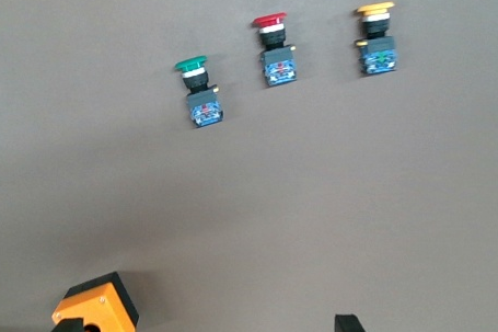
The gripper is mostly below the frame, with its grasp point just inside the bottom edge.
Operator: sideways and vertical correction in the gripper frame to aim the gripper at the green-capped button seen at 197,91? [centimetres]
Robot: Go 3.3 cm left and 11.1 cm up.
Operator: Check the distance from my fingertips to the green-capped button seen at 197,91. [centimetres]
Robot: The gap is 36.1 cm.
